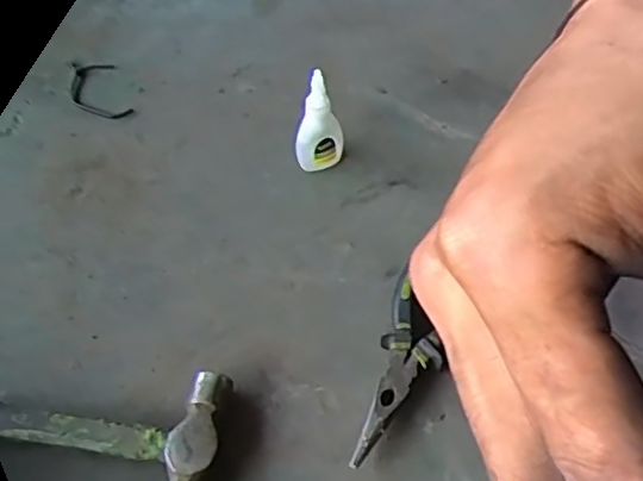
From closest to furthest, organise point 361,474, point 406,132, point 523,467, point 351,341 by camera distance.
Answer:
point 523,467, point 361,474, point 351,341, point 406,132

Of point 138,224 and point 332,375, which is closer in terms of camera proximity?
point 332,375

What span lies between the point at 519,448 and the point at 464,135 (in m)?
0.41

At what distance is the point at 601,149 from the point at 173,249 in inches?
14.86

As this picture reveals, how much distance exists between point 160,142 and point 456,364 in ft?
1.37

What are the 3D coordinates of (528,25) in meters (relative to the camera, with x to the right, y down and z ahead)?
(0.182, -0.189, 0.605)

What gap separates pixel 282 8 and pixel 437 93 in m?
0.17

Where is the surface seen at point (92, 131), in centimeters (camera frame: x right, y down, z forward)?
(-18.0, -8.5, 53.8)

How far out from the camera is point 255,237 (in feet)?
1.57

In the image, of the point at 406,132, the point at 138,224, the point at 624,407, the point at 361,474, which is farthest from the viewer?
the point at 406,132

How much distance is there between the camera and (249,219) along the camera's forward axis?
49.1cm

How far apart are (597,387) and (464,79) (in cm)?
48.1

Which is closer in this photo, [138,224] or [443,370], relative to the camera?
[443,370]

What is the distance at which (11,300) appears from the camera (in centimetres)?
44.7

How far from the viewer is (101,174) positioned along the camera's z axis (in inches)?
20.15

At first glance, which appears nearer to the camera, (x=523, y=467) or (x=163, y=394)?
(x=523, y=467)

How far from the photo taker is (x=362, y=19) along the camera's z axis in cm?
61.1

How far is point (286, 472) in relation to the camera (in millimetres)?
383

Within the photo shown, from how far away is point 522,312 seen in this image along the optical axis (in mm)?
124

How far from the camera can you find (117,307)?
1.470ft

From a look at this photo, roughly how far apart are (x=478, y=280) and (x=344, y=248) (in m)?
0.34

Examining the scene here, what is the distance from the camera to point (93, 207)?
1.621ft

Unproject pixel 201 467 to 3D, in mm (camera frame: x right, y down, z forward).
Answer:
(-63, 120, 364)
